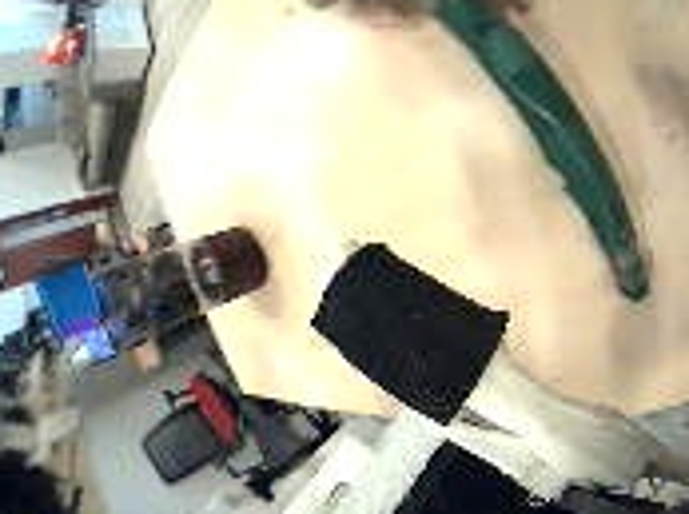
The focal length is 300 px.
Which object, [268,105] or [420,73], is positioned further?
[268,105]

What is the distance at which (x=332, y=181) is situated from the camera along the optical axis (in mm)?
363

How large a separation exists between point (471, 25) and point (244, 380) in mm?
806

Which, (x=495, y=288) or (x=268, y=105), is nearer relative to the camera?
(x=495, y=288)

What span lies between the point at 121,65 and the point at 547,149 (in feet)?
9.833

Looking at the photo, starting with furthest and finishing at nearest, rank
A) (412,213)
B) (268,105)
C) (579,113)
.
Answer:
1. (268,105)
2. (412,213)
3. (579,113)

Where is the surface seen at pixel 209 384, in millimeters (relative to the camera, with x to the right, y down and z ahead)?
(-833, 800, 1685)

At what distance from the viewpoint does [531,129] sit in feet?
0.596

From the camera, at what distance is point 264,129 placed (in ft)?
1.341

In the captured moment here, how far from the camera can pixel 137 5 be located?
1.829 m

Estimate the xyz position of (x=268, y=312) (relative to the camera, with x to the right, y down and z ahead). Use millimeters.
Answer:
(-140, 104, 544)

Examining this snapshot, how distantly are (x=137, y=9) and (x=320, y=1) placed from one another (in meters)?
3.184

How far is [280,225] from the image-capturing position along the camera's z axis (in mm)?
448

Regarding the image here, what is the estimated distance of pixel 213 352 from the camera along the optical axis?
8.325 feet

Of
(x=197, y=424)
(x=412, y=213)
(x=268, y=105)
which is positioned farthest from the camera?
(x=197, y=424)

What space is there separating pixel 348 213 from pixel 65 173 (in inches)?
178.71

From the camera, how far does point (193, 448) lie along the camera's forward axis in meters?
1.736

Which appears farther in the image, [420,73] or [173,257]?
[173,257]

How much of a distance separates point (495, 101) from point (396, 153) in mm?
111

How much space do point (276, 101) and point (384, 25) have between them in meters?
0.181

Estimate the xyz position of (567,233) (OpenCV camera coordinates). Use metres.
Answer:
(0.192, -0.019, 0.224)

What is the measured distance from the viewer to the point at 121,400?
1.951 metres

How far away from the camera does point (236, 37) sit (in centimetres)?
38.6
